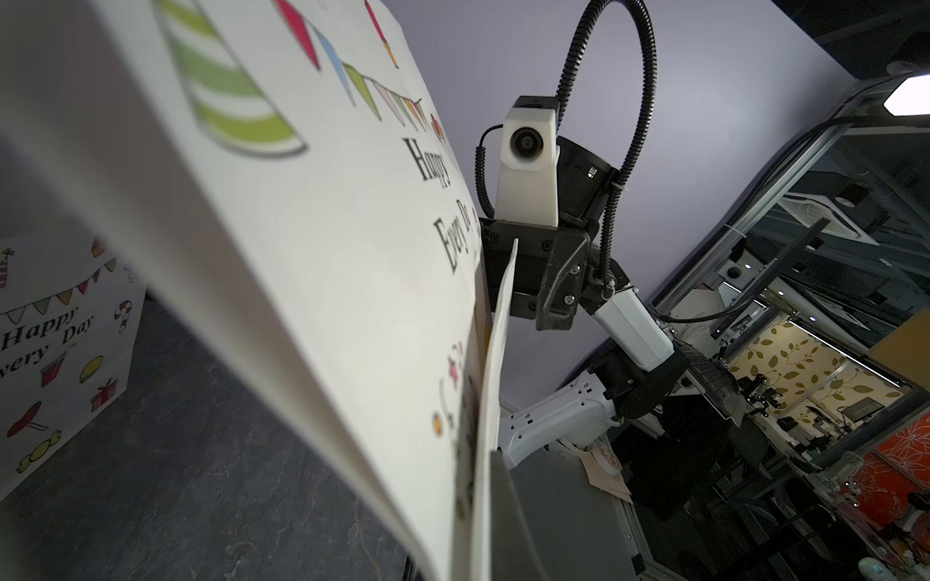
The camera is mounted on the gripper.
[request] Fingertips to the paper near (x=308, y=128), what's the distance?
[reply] 9.0 centimetres.
